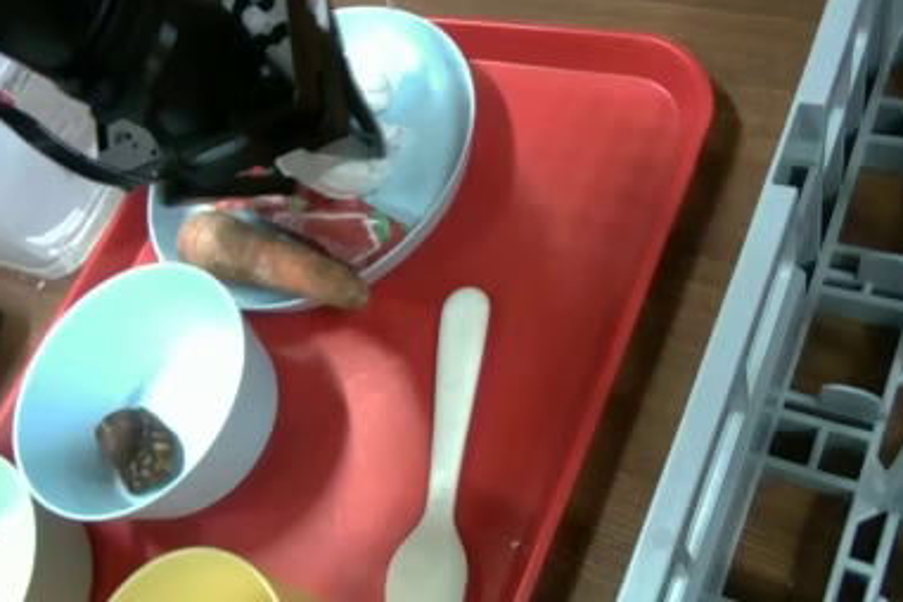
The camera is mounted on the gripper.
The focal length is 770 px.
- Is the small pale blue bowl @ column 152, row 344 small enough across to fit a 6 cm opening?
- Nope
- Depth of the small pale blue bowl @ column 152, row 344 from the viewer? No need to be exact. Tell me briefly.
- About 37 cm.
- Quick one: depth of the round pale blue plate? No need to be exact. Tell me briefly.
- Close to 39 cm.
